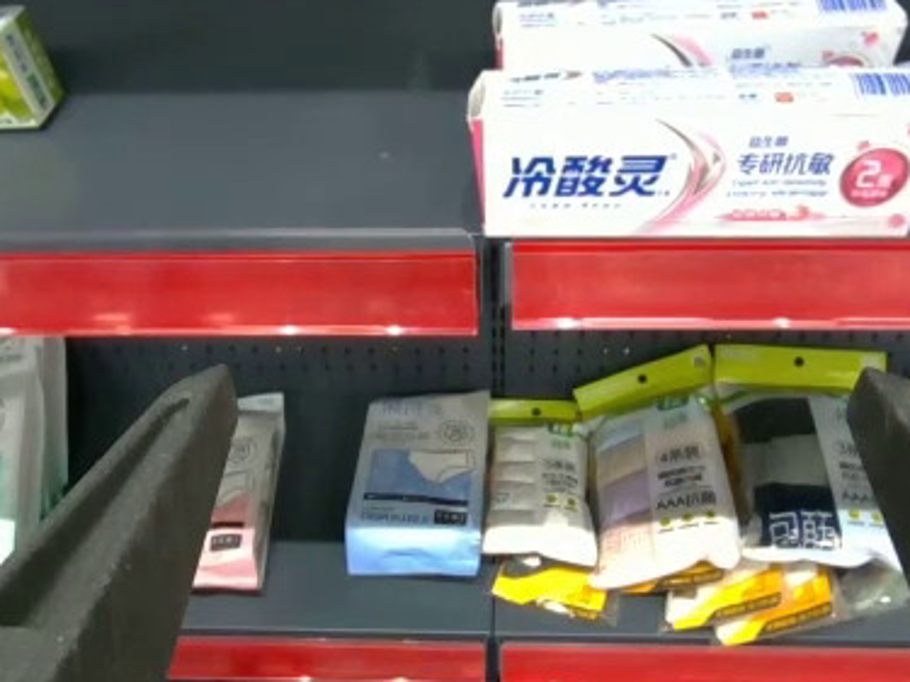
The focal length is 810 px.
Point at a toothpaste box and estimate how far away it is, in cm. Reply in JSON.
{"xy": [763, 149], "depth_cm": 32.2}
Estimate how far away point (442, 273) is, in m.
0.356
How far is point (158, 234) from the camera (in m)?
0.362
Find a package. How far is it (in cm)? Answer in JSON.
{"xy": [413, 513], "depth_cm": 71.2}
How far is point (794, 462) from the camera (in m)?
0.681
